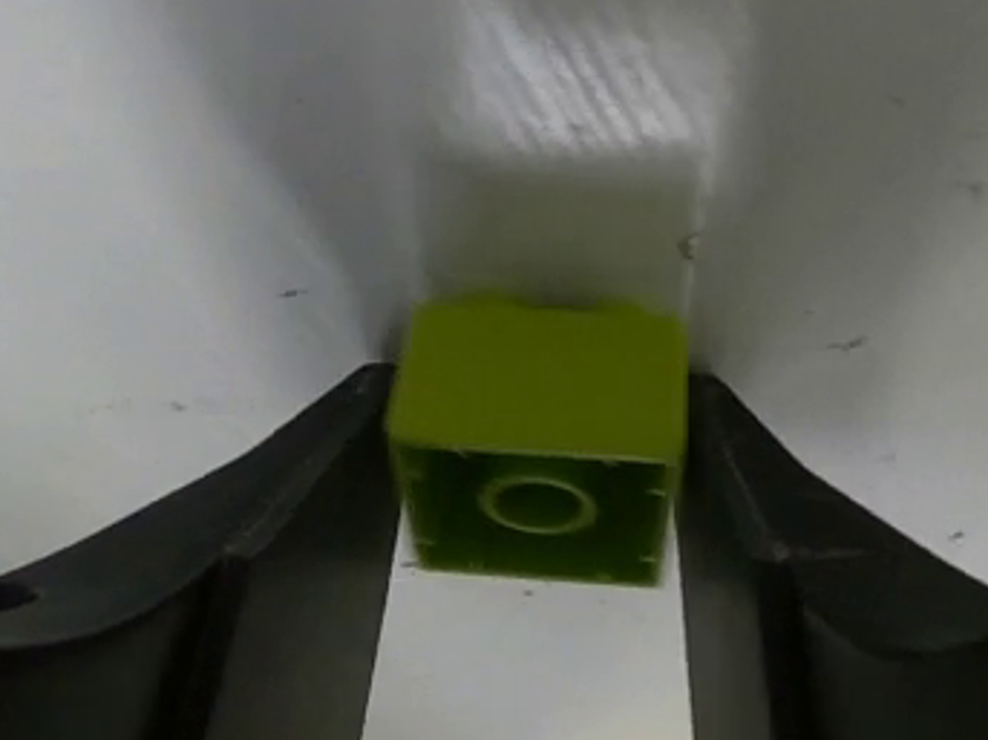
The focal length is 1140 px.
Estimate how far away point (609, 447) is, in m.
0.122
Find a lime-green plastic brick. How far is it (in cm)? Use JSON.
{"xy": [537, 418], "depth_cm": 12.4}
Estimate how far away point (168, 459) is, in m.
0.174
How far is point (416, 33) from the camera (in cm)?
10.9
